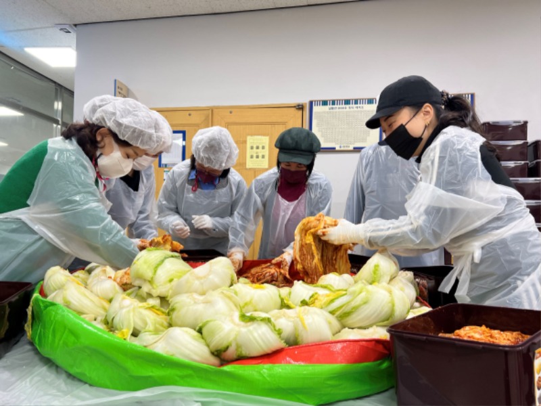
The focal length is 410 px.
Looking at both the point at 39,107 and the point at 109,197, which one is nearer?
the point at 109,197

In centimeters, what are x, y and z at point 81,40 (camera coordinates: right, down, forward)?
(-237, -204, 509)

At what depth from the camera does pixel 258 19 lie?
4676mm

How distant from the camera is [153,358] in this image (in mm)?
890

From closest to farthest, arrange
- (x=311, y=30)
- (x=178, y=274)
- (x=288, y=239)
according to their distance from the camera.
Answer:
(x=178, y=274) → (x=288, y=239) → (x=311, y=30)

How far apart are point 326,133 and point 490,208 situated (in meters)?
3.09

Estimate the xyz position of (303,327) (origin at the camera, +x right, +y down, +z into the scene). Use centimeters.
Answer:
(8, 30, 98)

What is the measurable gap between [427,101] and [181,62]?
3.86m

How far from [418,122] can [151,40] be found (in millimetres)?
4204

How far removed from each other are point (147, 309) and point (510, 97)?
4287 millimetres

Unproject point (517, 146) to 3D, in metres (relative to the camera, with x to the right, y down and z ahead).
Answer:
(2.14, -0.49, 3.52)

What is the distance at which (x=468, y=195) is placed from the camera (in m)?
1.52

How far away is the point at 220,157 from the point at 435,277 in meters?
1.84

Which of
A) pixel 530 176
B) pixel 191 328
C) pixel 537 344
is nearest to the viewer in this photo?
pixel 537 344

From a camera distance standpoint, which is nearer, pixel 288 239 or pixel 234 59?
pixel 288 239

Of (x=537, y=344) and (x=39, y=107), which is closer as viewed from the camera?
(x=537, y=344)

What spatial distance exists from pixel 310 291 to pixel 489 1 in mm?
4277

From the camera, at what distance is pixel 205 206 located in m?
3.19

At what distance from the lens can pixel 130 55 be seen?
5035 millimetres

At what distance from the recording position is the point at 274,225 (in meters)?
2.89

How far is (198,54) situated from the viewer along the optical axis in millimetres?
4867

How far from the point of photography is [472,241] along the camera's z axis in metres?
1.57

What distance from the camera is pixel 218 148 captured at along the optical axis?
117 inches
